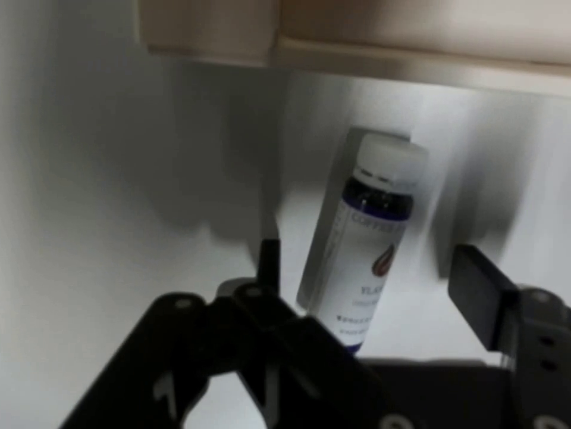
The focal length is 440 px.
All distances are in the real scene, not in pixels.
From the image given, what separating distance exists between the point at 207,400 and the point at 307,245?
87 mm

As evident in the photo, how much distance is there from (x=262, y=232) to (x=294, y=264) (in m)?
0.018

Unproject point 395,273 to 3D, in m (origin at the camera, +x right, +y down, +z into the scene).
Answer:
(0.043, 0.023, 0.171)

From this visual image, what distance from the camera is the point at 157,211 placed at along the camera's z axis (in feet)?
0.516

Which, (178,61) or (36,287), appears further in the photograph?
(36,287)

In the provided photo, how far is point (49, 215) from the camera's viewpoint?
157 millimetres

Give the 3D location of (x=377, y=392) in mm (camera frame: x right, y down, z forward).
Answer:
(16, 31, 76)

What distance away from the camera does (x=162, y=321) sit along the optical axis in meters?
0.107

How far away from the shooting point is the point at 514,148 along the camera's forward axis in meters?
0.153

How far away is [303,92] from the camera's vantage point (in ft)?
0.471

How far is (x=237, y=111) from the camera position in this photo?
145mm

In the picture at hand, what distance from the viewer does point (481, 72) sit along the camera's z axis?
4.98 inches

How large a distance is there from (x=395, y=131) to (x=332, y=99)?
0.081ft

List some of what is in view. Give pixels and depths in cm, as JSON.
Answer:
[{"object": "small white-labelled bottle", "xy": [358, 268], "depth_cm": 14.7}]

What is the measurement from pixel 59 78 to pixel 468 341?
0.184 meters

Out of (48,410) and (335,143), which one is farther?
(48,410)

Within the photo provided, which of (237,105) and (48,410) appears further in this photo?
(48,410)

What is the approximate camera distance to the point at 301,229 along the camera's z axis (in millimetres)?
162
